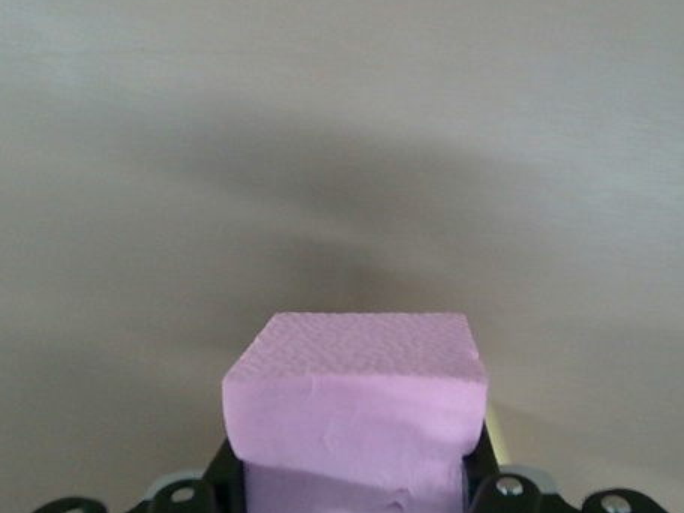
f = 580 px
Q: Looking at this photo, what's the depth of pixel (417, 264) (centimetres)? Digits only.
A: 31
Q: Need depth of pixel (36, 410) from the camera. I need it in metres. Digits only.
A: 0.38
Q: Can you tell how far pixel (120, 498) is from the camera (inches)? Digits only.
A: 15
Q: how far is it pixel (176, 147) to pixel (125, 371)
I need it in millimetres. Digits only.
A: 137
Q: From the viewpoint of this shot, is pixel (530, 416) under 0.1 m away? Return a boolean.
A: false
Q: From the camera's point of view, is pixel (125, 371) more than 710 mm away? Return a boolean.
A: false
